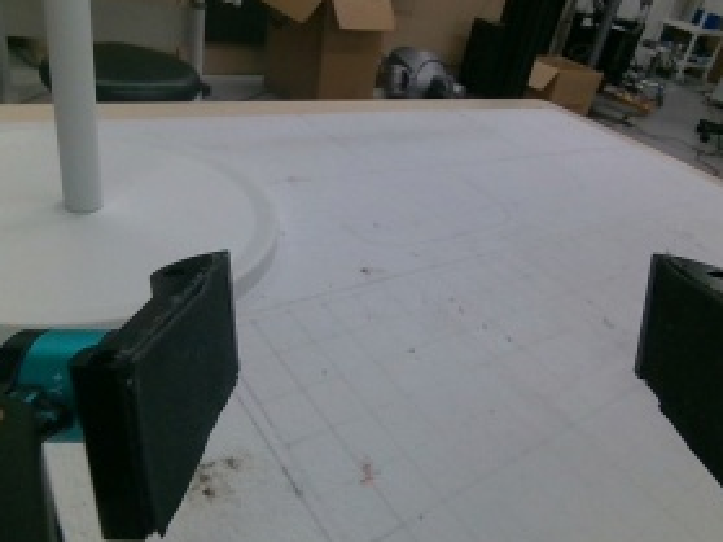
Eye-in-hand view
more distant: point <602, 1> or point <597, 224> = Point <602, 1>
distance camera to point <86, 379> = 6.5 cm
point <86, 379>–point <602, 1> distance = 395.1 cm
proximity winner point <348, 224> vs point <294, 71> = Point <348, 224>
